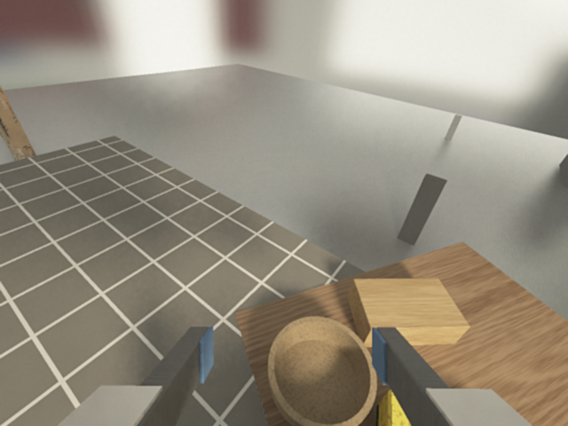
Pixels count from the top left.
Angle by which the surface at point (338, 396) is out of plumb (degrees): 90°
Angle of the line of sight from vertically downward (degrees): 53°
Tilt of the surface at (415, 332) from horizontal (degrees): 89°
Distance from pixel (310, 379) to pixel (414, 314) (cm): 11.0 centimetres
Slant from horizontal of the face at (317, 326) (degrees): 86°
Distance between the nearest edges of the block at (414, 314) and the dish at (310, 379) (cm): 1.5 centimetres
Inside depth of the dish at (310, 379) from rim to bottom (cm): 2.5 centimetres
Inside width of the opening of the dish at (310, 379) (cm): 7.2 centimetres
